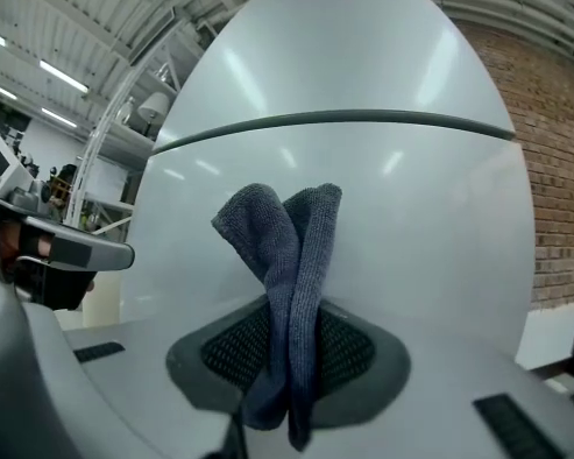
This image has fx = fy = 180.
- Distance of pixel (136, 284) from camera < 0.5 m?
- Yes
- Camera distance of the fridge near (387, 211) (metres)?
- Maybe 0.117 m.
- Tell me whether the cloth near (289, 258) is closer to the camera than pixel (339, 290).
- Yes
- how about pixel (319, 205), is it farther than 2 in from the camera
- Yes
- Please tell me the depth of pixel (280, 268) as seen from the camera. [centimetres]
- Looks like 9.2 cm.
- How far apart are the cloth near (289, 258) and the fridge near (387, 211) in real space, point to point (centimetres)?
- The distance is about 8.0 cm.
